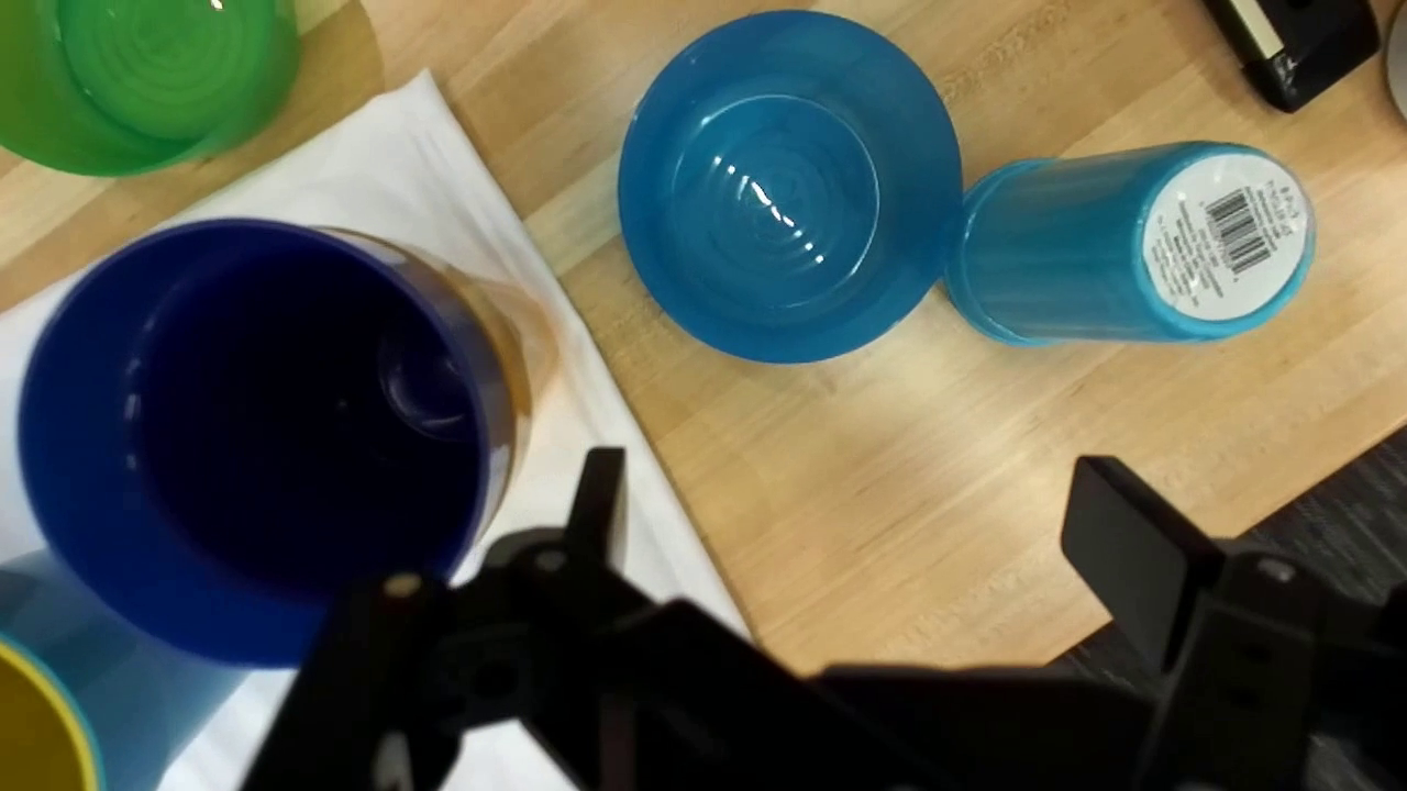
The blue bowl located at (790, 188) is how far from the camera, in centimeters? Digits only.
32.4

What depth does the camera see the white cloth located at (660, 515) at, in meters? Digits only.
0.342

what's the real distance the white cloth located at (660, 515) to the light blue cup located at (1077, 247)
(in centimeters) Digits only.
19.1

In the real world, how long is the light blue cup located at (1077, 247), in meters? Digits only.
0.111

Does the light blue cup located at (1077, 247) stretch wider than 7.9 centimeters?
No

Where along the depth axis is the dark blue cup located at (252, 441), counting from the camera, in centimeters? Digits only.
21.0

